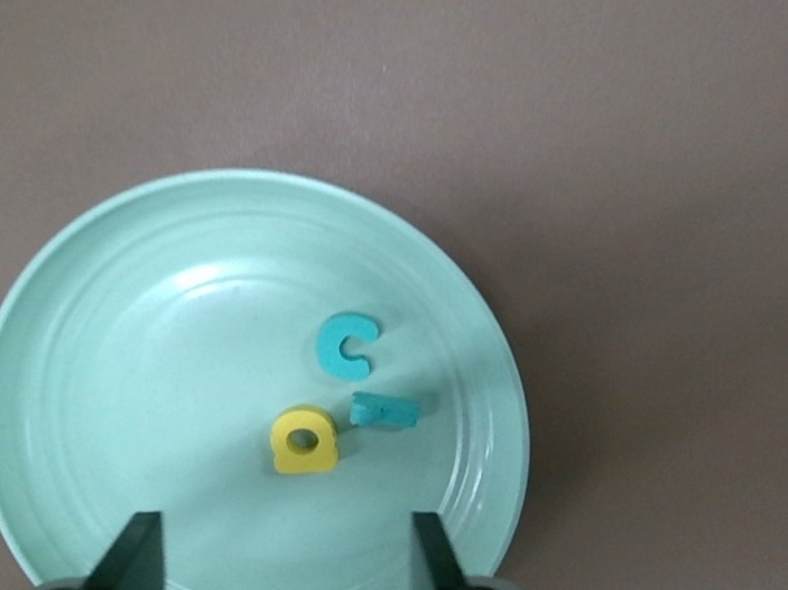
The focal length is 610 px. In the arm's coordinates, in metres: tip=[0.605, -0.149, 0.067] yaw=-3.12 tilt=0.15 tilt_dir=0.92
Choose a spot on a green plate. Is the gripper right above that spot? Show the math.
Green plate: pixel (151, 343)
Where the gripper would land: (311, 444)
Error right in the image ≈ -0.060 m
Error up in the image ≈ 0.037 m
Image right, in the arm's axes = (cos(yaw), sin(yaw)) = (cos(-3.12), sin(-3.12)) = (-1.000, -0.022)
Image up, in the arm's axes = (-sin(yaw), cos(yaw)) = (0.022, -1.000)
Move = error right × image right + error up × image up = -0.060 × (-1.000, -0.022) + 0.037 × (0.022, -1.000) = (0.061, -0.036) m
Goal = tip + move = (0.605, -0.149) + (0.061, -0.036) = (0.666, -0.185) m
Distance to move = √(0.061² + (-0.036)²) = 0.071 m
Lined up (within 0.02 m)? 0.071 ≥ 0.02, so no
